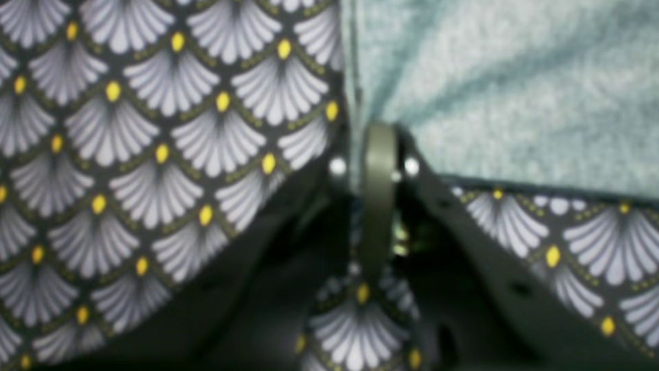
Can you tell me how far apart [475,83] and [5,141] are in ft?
0.55

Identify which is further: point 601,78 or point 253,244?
point 601,78

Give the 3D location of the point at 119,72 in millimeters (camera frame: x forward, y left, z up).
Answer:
(137, 74, 40)

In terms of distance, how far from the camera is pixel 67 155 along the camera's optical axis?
14.1 centimetres

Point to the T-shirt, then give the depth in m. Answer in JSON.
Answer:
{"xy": [568, 59], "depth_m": 0.109}

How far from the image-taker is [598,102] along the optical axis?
0.11 m

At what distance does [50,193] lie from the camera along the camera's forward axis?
0.14 metres

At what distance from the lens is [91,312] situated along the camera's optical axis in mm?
140

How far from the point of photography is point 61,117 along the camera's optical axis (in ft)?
0.46

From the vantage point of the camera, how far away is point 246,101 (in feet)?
0.43

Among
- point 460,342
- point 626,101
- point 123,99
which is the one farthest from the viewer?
point 123,99

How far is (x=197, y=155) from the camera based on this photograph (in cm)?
13.4

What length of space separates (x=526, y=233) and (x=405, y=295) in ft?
0.15

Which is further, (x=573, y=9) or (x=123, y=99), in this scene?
(x=123, y=99)

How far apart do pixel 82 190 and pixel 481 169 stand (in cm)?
13.8

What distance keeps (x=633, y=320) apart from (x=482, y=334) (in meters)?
0.08

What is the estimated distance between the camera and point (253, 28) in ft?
0.43

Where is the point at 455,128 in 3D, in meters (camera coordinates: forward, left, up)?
(0.114, -0.040, 0.018)
